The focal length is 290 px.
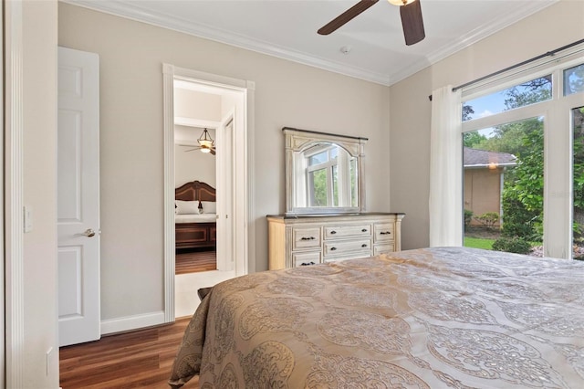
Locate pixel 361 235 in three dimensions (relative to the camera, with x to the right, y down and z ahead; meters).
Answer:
(0.79, 0.46, 3.24)

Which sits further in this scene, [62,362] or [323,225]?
[323,225]

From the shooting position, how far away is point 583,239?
232 centimetres

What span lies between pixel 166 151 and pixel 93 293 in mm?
1352

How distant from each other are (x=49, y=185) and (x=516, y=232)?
370cm

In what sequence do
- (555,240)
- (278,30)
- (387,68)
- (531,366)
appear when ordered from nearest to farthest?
(531,366)
(555,240)
(278,30)
(387,68)

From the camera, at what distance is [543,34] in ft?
8.13

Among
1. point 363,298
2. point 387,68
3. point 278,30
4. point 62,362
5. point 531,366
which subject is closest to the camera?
point 531,366

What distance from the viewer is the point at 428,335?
75cm

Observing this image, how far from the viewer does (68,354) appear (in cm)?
212

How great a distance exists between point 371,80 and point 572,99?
215 centimetres

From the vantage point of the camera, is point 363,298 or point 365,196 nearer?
point 363,298

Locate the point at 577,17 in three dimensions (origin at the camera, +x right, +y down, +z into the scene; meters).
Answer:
(2.28, -1.41, 2.28)

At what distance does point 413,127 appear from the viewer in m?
3.70

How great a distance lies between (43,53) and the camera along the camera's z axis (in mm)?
1372

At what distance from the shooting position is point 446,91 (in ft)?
10.3

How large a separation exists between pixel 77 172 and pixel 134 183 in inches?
17.1

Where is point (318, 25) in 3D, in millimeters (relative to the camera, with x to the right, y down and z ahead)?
(269, -1691, 2848)

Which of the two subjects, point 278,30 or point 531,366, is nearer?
point 531,366

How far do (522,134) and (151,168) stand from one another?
353 cm

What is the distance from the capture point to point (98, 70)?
92.9 inches

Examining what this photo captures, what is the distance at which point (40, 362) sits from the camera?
129 centimetres

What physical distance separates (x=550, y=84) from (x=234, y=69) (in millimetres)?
2966
